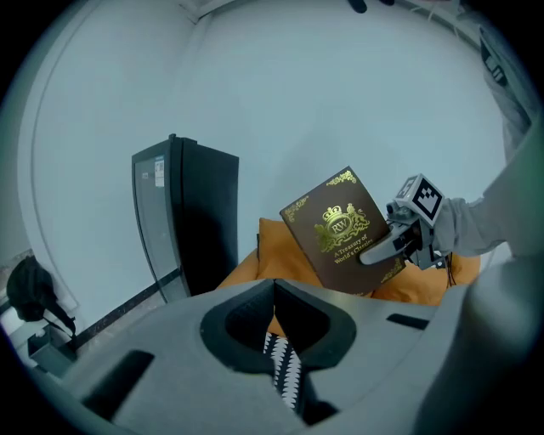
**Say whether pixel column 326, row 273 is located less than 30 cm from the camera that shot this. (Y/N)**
Y

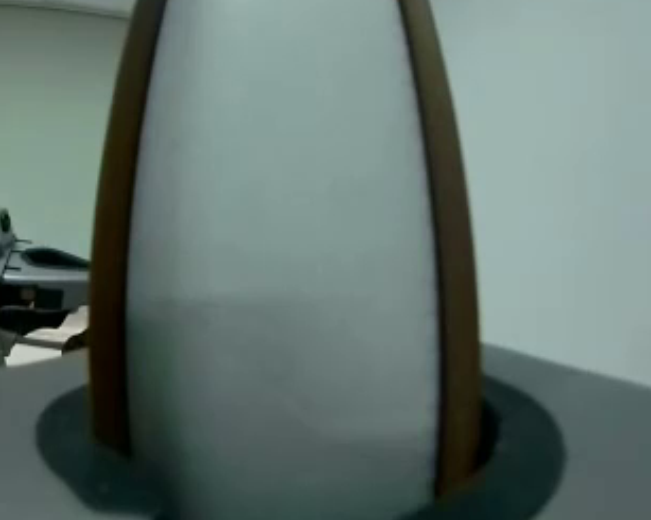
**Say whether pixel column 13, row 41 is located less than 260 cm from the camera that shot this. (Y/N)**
Y

